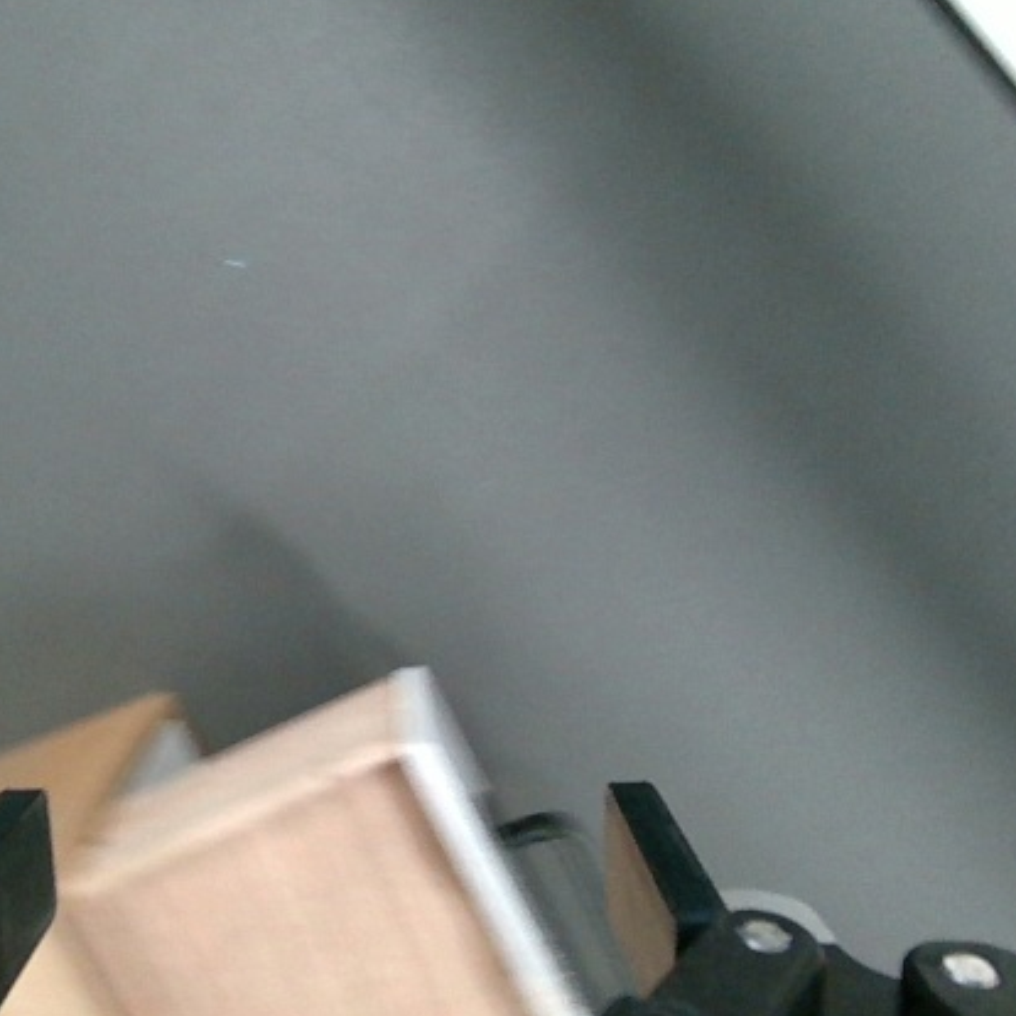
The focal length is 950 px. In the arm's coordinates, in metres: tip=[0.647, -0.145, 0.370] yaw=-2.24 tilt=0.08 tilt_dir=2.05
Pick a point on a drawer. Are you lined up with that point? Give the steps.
Drawer: at (261, 921)
Spot straight below the gripper: (398, 488)
Error right in the image ≈ -0.069 m
Error up in the image ≈ -0.203 m
Image right, in the arm's axes = (cos(yaw), sin(yaw)) = (cos(-2.24), sin(-2.24)) = (-0.620, -0.784)
Image up, in the arm's axes = (-sin(yaw), cos(yaw)) = (0.784, -0.620)
Move = error right * image right + error up * image up = -0.069 * (-0.620, -0.784) + (-0.203) * (0.784, -0.620) = (-0.116, 0.180) m
Goal = tip + move = (0.647, -0.145) + (-0.116, 0.180) = (0.531, 0.035) m
Distance to move = sqrt((-0.116)^2 + 0.180^2) = 0.214 m
Lined up (within 0.02 m)? 0.214 >= 0.02, so no
